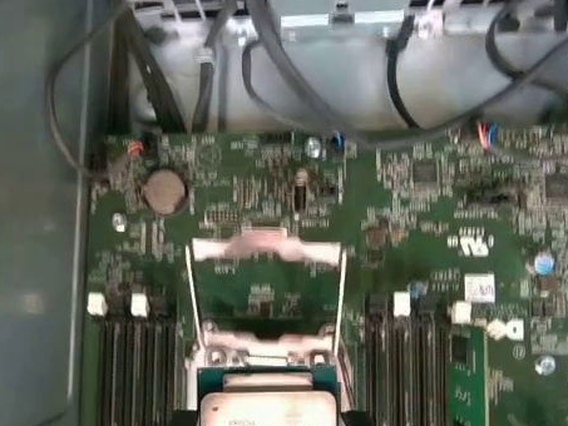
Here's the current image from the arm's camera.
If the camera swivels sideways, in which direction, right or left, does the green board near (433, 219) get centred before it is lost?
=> right
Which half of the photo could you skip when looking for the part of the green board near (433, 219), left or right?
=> left
